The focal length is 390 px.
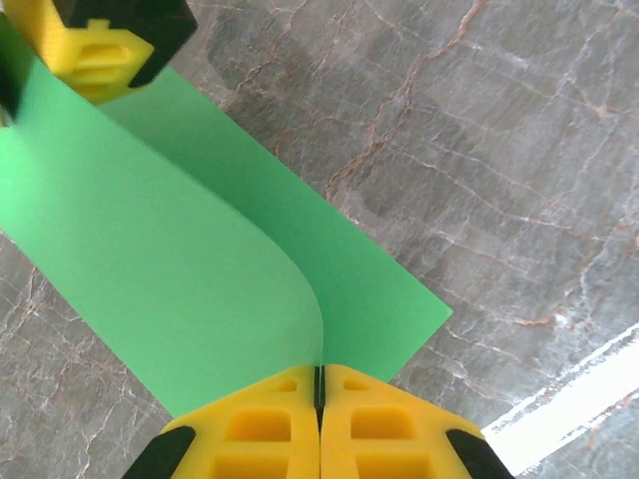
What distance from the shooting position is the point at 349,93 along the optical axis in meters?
0.142

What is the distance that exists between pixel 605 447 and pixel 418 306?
0.067 metres

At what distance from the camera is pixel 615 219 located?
0.120 m

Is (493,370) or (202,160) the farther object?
(202,160)

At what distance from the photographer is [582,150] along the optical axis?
0.124m

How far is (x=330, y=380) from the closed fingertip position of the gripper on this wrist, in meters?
0.014

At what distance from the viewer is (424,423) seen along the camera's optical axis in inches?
2.56

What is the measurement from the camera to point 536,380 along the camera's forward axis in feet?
0.399

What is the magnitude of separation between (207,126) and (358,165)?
0.061 meters

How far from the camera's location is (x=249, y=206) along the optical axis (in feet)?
0.471

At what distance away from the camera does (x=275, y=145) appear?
0.146 meters

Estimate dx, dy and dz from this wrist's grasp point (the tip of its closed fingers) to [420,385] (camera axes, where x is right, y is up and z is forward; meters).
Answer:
(0.034, -0.013, 0.035)

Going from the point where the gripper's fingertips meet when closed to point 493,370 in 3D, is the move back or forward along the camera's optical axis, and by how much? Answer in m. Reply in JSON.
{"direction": "forward", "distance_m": 0.031}

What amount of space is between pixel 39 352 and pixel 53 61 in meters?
0.128

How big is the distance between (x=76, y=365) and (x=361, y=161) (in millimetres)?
139

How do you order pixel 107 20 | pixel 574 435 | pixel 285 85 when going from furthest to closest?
pixel 285 85, pixel 574 435, pixel 107 20

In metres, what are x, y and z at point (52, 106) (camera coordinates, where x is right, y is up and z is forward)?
(-0.068, 0.035, 0.100)

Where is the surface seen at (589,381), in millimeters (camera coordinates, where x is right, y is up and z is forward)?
(84, -43, 118)

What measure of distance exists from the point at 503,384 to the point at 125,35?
138 millimetres

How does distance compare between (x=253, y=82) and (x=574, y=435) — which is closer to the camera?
(x=574, y=435)

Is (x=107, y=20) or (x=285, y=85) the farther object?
(x=285, y=85)

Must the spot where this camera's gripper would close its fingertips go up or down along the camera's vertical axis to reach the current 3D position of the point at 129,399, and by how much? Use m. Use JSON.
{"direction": "down", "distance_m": 0.027}

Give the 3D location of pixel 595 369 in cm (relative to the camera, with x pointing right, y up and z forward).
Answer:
(8.5, -3.9, 11.8)

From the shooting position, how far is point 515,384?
123mm

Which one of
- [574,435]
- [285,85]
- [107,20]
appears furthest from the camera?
[285,85]

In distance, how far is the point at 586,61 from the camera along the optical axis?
0.126 meters

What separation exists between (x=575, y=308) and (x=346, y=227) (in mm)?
76
